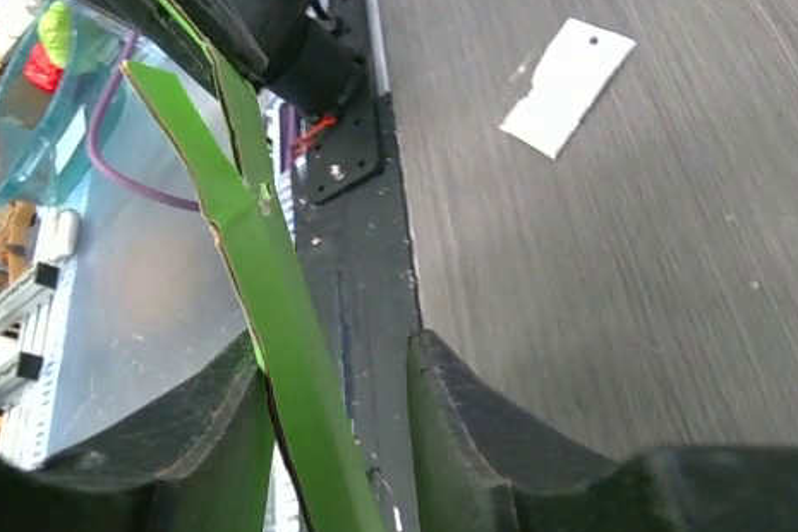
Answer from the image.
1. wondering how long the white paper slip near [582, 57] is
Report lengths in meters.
0.077
